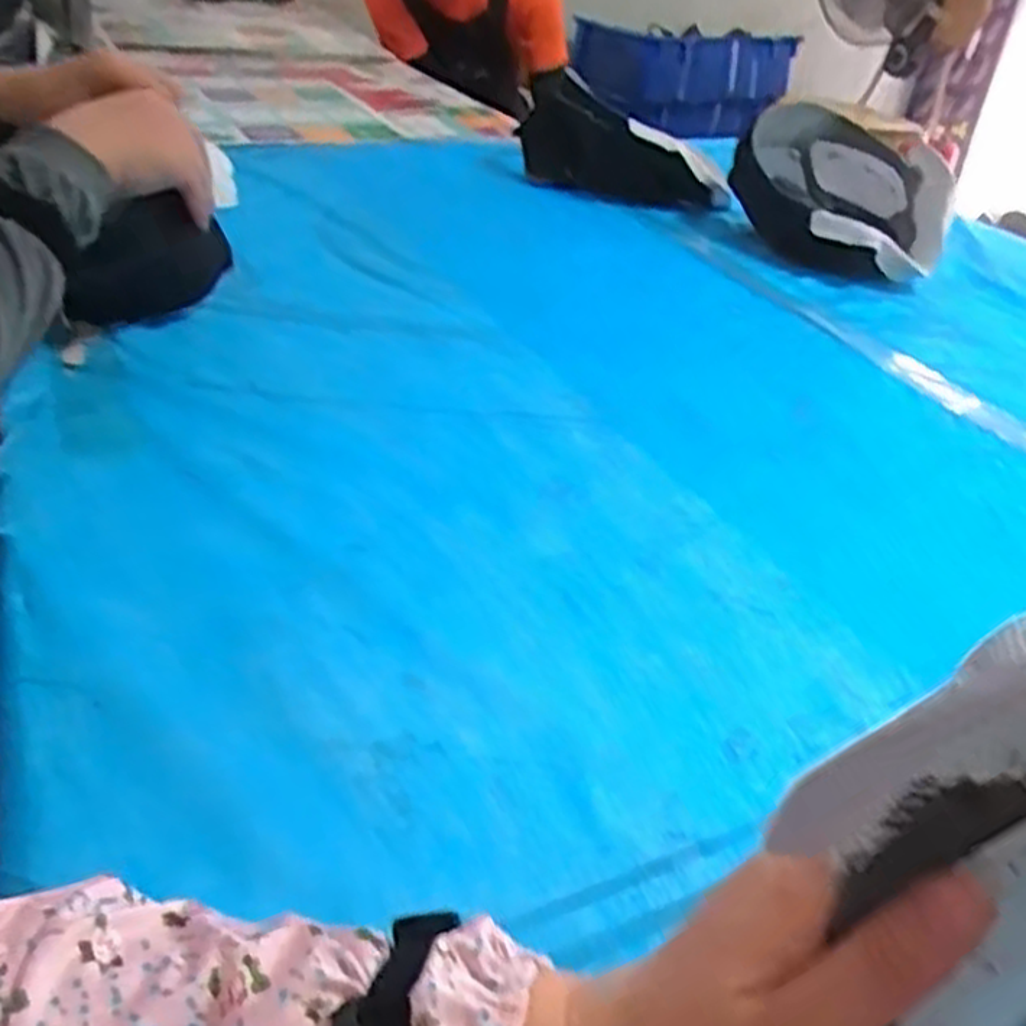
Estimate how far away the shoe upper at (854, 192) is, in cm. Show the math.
Edge pixels: (733, 162), (947, 226)
Real size ≈ 25.6 cm
Size in pixels = √((947 − 733)² + (226 − 162)²) = 223 px
Focal length ≈ 970 px
Depth = focal length × real size / size in pixels = 970 × 25.6 / 223 = 111.4 cm
